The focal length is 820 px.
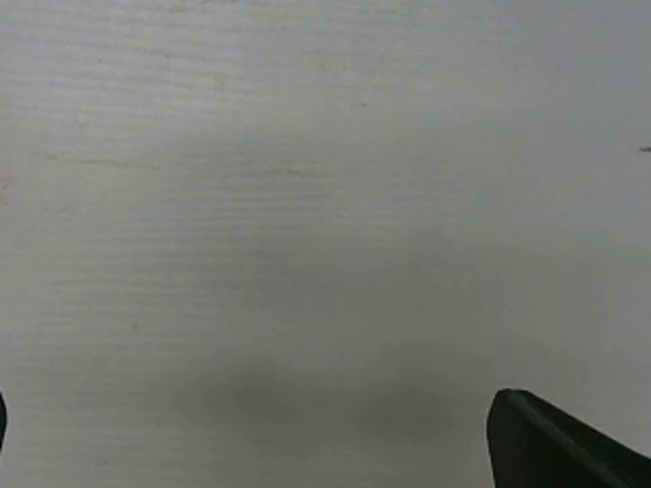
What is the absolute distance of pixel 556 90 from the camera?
0.814 ft

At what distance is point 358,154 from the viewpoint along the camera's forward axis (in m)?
0.249

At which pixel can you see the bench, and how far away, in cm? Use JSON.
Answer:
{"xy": [277, 121], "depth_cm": 24.7}

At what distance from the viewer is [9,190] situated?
0.811 ft

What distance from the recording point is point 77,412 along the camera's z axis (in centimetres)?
26.1

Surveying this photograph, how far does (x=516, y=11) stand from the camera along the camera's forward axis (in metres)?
0.244

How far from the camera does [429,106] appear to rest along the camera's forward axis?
248 millimetres

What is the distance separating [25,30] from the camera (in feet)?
0.785

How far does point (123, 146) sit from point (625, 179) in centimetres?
15.2

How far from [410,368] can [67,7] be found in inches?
5.95

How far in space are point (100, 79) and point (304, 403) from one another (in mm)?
119

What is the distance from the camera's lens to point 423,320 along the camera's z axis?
0.259 m

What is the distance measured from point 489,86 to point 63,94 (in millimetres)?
126

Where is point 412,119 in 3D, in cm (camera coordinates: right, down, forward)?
(2.5, -3.6, 24.8)

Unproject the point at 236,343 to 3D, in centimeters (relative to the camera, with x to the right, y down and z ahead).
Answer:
(-2.9, 3.2, 25.8)
